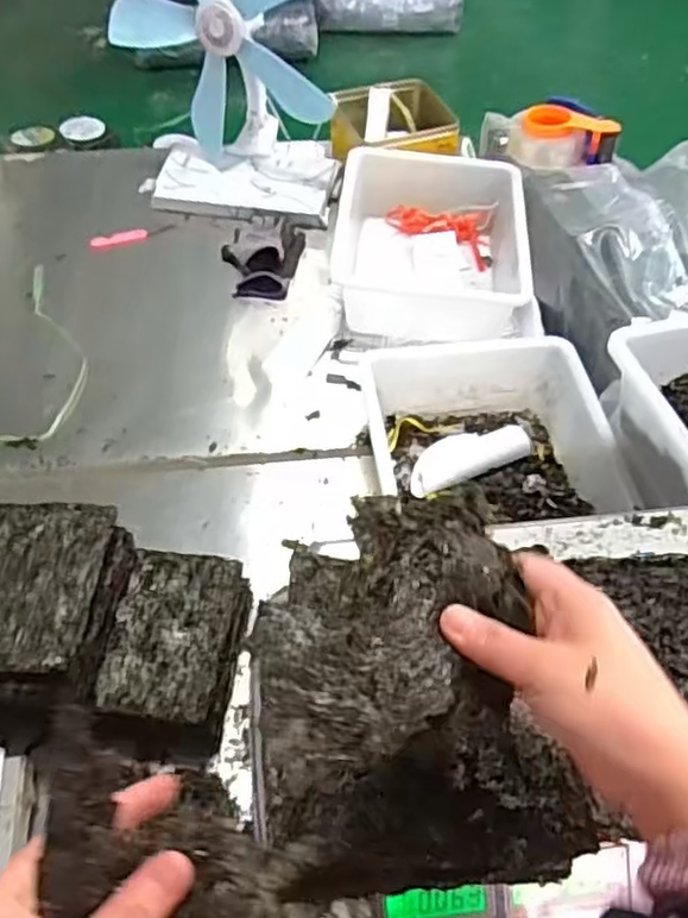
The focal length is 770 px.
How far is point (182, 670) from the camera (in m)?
0.748
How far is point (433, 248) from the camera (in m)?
1.139
